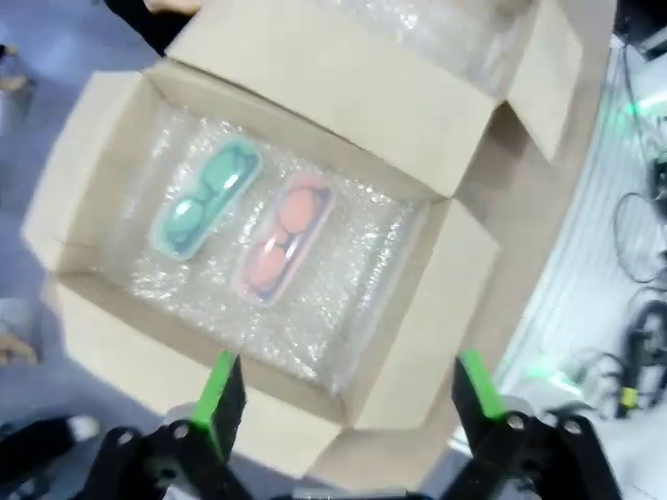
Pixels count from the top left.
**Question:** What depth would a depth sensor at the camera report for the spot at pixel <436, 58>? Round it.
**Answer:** 45 cm

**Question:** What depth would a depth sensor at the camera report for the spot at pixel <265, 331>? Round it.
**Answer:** 44 cm

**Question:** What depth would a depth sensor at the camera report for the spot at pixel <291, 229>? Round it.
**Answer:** 45 cm

